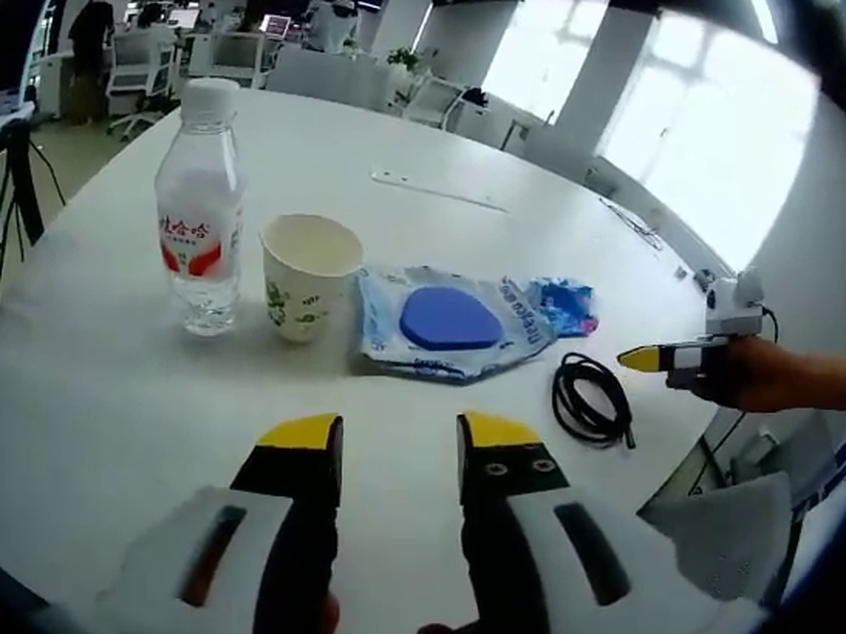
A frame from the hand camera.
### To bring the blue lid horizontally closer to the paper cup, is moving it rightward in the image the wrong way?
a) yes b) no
a)

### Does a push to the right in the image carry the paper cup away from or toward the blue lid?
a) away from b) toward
b)

